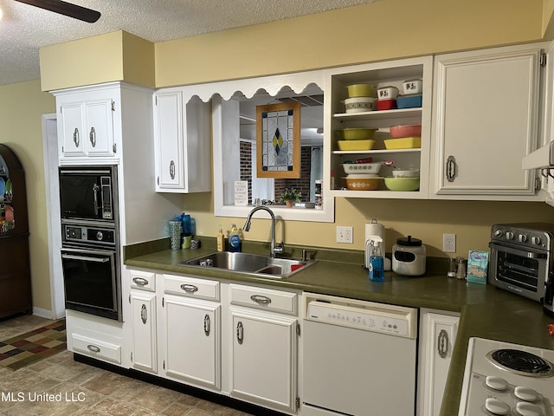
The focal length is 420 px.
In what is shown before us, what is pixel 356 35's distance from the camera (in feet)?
7.85

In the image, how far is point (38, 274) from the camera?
4.36 m

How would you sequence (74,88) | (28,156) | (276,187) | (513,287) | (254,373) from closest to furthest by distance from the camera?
(513,287)
(254,373)
(74,88)
(28,156)
(276,187)

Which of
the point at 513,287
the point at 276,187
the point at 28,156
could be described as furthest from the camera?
the point at 276,187

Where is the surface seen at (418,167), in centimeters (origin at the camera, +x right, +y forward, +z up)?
(88, 258, 25)

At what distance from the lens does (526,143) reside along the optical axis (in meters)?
2.04

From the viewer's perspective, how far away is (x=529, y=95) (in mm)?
2027

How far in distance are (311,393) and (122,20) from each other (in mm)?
2530

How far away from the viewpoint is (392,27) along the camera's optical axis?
2299 millimetres

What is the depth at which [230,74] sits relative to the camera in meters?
2.79

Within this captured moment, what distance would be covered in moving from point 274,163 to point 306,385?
162 centimetres

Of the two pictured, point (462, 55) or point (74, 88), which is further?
point (74, 88)

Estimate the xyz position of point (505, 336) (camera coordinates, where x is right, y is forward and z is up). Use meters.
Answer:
(0.83, 1.50, -0.46)

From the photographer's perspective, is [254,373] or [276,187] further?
[276,187]

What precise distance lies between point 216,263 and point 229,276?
0.65m

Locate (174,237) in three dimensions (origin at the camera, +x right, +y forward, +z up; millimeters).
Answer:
(-811, 3285, -229)

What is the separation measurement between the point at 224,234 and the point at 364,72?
1.61 meters

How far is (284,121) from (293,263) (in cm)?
107

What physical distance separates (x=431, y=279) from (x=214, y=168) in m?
1.83

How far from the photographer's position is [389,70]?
7.90 feet

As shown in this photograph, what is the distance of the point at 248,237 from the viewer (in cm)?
319

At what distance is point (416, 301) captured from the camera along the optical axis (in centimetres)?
201

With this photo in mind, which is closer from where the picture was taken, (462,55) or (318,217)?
(462,55)
